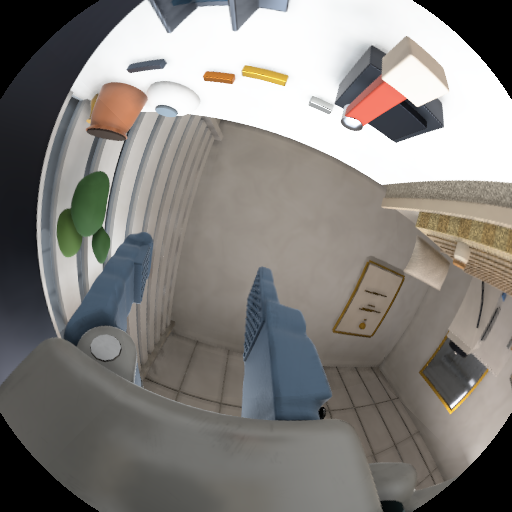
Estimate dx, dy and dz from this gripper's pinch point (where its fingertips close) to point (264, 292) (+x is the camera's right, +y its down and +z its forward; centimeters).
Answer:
(0.8, -0.2, -4.5)

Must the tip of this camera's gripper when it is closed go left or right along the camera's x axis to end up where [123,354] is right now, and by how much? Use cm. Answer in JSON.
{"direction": "left", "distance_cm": 3.5}

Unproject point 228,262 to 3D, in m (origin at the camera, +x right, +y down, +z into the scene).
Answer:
(-0.306, 0.072, 1.996)

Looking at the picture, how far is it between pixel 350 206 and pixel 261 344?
7.094 feet

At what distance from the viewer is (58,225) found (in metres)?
0.260

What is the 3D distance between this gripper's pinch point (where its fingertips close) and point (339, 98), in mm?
240

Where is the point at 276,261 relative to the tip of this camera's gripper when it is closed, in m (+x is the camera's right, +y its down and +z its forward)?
(0.231, 0.039, 1.856)

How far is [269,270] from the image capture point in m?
0.134

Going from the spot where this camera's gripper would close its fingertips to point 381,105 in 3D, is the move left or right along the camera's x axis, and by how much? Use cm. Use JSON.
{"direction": "right", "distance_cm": 10.3}

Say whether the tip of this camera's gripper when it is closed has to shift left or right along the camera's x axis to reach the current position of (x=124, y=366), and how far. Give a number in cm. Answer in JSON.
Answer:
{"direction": "left", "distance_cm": 3.2}

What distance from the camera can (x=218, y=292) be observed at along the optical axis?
209.3 centimetres

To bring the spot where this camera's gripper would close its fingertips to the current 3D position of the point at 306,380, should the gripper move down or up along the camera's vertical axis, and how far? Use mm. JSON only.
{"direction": "down", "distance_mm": 17}

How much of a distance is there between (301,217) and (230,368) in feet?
6.759

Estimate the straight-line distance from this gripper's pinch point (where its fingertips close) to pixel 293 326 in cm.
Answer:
7.2

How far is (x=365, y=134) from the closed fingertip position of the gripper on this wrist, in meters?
0.348

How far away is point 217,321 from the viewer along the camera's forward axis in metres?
2.206

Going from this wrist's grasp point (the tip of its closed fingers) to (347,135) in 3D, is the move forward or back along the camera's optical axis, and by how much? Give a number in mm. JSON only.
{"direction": "forward", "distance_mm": 140}

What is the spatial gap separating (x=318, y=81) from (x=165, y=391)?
7.608 feet

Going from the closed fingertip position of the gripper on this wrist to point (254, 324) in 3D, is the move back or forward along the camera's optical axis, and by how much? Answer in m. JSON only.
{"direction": "back", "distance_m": 0.058}

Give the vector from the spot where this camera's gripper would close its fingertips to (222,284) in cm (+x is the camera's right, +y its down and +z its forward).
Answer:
(-38.8, 31.1, 192.3)
